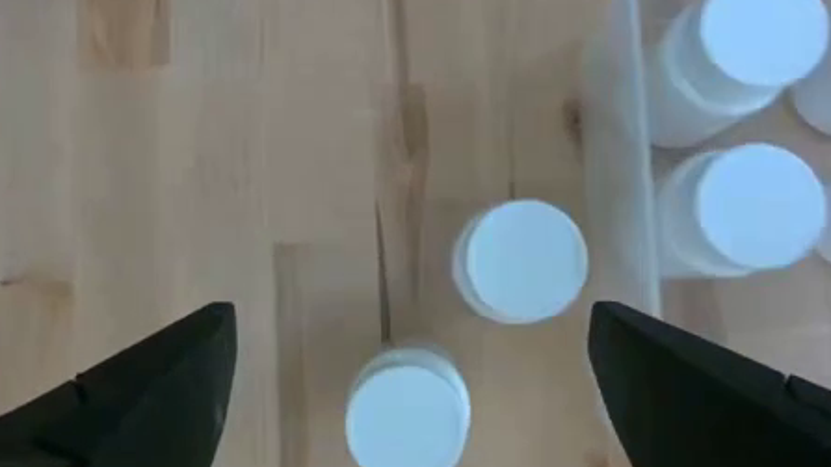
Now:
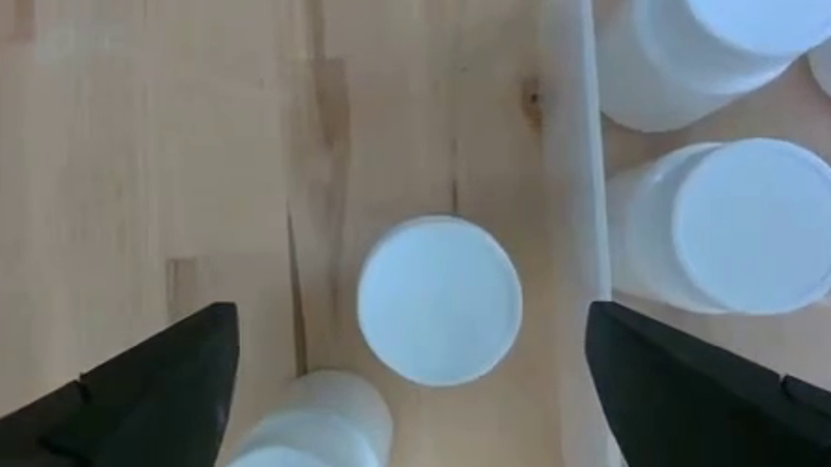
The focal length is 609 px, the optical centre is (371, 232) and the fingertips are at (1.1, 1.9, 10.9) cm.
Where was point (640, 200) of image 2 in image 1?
[669, 194]
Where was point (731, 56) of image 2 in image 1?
[735, 87]
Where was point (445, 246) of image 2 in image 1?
[532, 219]
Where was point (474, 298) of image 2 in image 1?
[554, 257]
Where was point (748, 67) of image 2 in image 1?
[747, 96]
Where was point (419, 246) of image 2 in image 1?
[513, 219]
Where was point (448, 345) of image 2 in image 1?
[534, 290]
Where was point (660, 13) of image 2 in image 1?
[684, 56]
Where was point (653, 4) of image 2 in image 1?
[678, 49]
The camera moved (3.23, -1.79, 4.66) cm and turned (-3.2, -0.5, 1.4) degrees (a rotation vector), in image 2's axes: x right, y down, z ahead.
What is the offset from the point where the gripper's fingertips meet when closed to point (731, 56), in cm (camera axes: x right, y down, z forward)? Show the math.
In image 1: (735, 87)
Lens distortion: small
With the camera's turn undone = (735, 87) rotated by (3.2, 0.5, -1.4) degrees = (744, 40)
Disparity in y = 40 − 56 = -16 px
Pixels from centre = 40 − 232 = -192 px
Depth = (focal length × move down − pixels from centre × move ahead) ÷ disparity = (609 × (-1.79) − (-192) × 4.66) ÷ (-16) = (-1090.11 − (-894.72)) ÷ (-16) = -195.39 ÷ (-16) = 12.2 cm
Right of the camera = (x − centre x) × depth ÷ focal length = (731 − 371) × 12.2 ÷ 609 = 7.2 cm
Down from the camera = (y − centre y) × depth ÷ focal length = (56 − 232) × 12.2 ÷ 609 = -3.5 cm
From the fingertips = (right, down, depth) − fingertips = (7.2, -3.5, 12.2) − (1.1, 1.9, 10.9) = (6.1, -5.4, 1.3) cm
Between the fingers? no
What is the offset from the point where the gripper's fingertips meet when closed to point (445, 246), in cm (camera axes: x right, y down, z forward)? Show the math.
In image 1: (532, 219)
Lens distortion: small
With the camera's turn undone = (532, 219) rotated by (3.2, 0.5, -1.4) degrees = (537, 181)
Disparity in x = 537 − 445 = 92 px
Pixels from centre = 537 − 371 = 166 px
Depth = (focal length × move right − pixels from centre × move ahead) ÷ disparity = (609 × 3.23 − 166 × 4.66) ÷ 92 = (1967.07 − 773.56) ÷ 92 = 1193.51 ÷ 92 = 13.0 cm
Right of the camera = (x − centre x) × depth ÷ focal length = (445 − 371) × 13.0 ÷ 609 = 1.6 cm
Down from the camera = (y − centre y) × depth ÷ focal length = (246 − 232) × 13.0 ÷ 609 = 0.3 cm
From the fingertips = (right, down, depth) − fingertips = (1.6, 0.3, 13.0) − (1.1, 1.9, 10.9) = (0.5, -1.6, 2.1) cm
Between the fingers? no
